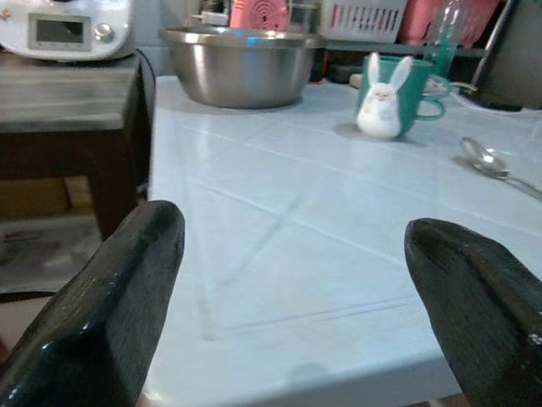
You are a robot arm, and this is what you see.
From where this photo was taken, how far away is pixel (32, 263)?
Answer: 0.857 metres
What's the length of the vector from pixel (212, 224) to pixel (168, 278)?
Answer: 0.175 metres
i need the depth for pixel (212, 224)
Answer: 0.262 metres
what depth is pixel (52, 203) at
Answer: 0.888 metres
Nearer to camera: pixel (168, 278), or pixel (198, 304)?
Answer: pixel (168, 278)
Guess how far pixel (444, 45) is from the lens.
Answer: 0.783 metres
In this picture, how far from the camera is pixel (284, 341)?
Answer: 0.173 metres
